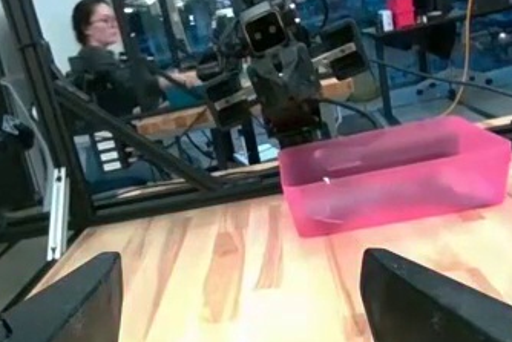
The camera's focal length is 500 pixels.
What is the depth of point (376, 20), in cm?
408.9
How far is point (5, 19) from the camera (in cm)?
72.7
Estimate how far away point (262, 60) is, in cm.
56.3
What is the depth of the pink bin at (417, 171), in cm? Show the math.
True size: about 24.8 cm
Edge pixels: (283, 193), (511, 153)
Size in pixels = sqrt((511 - 283)^2 + (193 - 153)^2) = 231 px
Depth = focal length * true size / size in pixels = 500 * 24.8 / 231 = 53.7 cm
